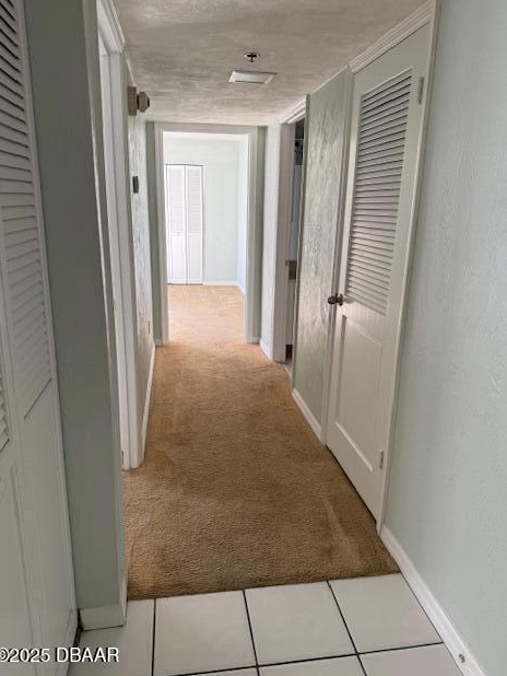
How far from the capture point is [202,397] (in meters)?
3.50

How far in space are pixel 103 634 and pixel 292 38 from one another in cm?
235

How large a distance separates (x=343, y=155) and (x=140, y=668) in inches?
92.1

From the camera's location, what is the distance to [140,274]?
3.06m

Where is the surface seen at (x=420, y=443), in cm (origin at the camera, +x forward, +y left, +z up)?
(177, -62, -39)

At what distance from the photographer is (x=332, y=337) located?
2.67 meters

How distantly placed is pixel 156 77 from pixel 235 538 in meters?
2.40

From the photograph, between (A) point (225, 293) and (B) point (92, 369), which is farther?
(A) point (225, 293)

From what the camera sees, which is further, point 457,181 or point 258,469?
point 258,469

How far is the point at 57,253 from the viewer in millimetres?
1294

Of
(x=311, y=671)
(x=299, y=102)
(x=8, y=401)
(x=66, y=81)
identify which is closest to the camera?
(x=8, y=401)

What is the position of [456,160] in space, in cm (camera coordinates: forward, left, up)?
(151, -65, 57)

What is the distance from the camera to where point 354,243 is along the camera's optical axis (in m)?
2.36

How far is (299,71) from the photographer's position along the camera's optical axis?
243 centimetres

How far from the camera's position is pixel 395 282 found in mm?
1914

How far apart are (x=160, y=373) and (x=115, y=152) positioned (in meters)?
2.10

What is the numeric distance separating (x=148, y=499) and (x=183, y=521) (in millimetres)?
252

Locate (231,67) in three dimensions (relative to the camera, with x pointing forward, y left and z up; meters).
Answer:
(2.34, 0.11, 1.34)

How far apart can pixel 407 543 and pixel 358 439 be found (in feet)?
1.91

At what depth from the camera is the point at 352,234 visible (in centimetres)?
238

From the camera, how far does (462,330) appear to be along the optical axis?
1.49 metres

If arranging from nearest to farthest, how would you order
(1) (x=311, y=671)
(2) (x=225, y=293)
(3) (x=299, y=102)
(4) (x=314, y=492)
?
(1) (x=311, y=671)
(4) (x=314, y=492)
(3) (x=299, y=102)
(2) (x=225, y=293)
